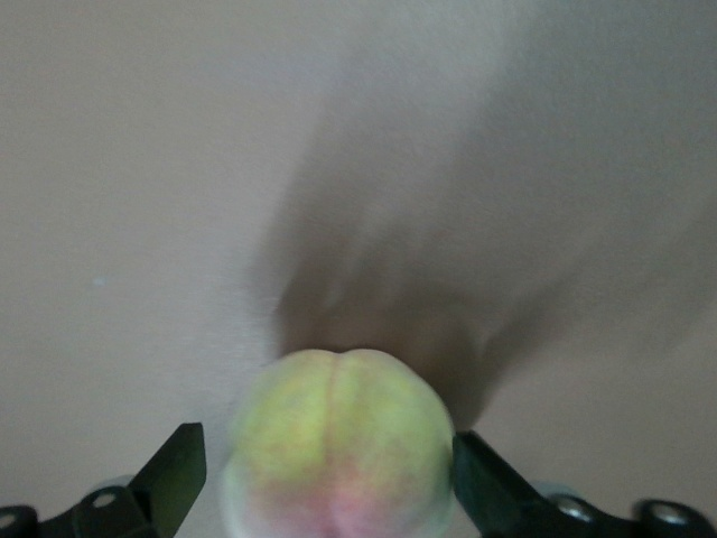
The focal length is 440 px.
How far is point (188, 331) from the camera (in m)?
0.175
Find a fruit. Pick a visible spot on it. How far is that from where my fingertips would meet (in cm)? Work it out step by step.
Where the fingertips would meet: at (332, 428), depth ≈ 16.4 cm
Fruit: at (342, 436), depth ≈ 12.7 cm
Ahead = object depth - fingertip depth = 12.7 - 16.4 = -3.7 cm
Right of the fingertips ≈ 0.5 cm
Down from the fingertips ≈ -1.1 cm
Total distance = √(ahead² + right² + down²) = √((-3.7)² + 0.5² + (-1.1)²) = 3.9 cm
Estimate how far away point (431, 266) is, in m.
0.157
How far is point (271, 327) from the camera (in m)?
0.169
